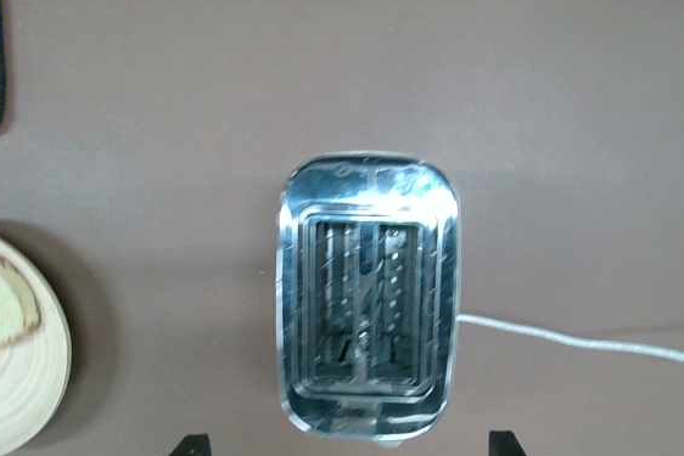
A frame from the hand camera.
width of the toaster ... 15.6 cm
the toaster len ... 24.9 cm
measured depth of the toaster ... 40.3 cm
